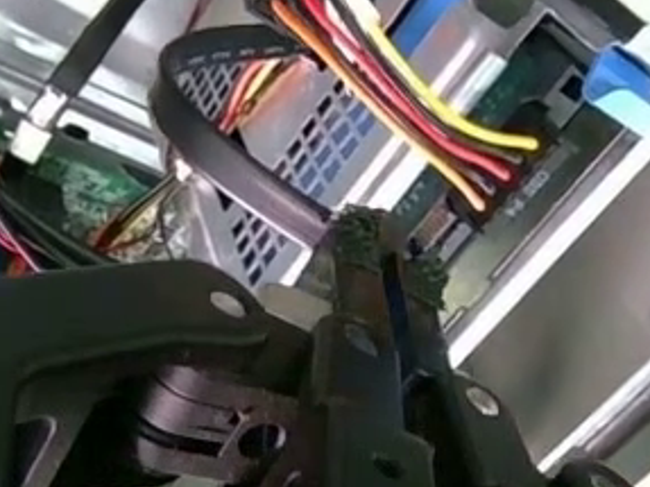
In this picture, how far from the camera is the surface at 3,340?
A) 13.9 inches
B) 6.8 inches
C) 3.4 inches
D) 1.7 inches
C
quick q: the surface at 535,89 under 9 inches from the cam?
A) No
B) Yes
B
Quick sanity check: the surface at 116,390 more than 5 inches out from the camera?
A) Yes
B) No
B
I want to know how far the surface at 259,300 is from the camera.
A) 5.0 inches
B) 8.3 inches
A
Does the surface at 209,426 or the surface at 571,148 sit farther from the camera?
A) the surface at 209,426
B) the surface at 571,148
B
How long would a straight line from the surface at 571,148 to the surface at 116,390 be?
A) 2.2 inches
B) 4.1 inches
B
